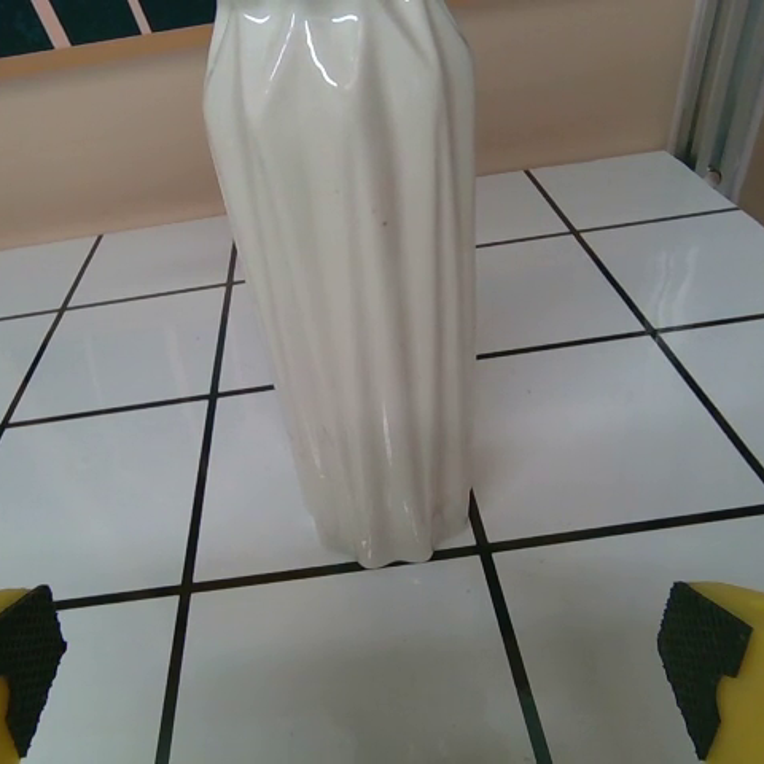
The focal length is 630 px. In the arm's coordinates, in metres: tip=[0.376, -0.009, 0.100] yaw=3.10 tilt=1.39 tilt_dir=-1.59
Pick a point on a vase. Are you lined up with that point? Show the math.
Vase: at (354, 287)
Spot straight below the gripper: below the picture
Offset right in the picture ≈ 0.002 m
Offset up in the picture ≈ 0.069 m
Picture right, in the arm's axes = (cos(yaw), sin(yaw)) = (cos(3.10), sin(3.10)) = (-0.999, 0.042)
Picture up, in the arm's axes = (-sin(yaw), cos(yaw)) = (-0.042, -0.999)
Move = offset right × picture right + offset up × picture up = 0.002 × (-0.999, 0.042) + 0.069 × (-0.042, -0.999) = (-0.005, -0.069) m
Goal = tip + move = (0.376, -0.009) + (-0.005, -0.069) = (0.371, -0.078) m
Distance to move = √((-0.005)² + (-0.069)²) = 0.069 m
Lined up (within 0.02 m)? 0.069 ≥ 0.02, so no
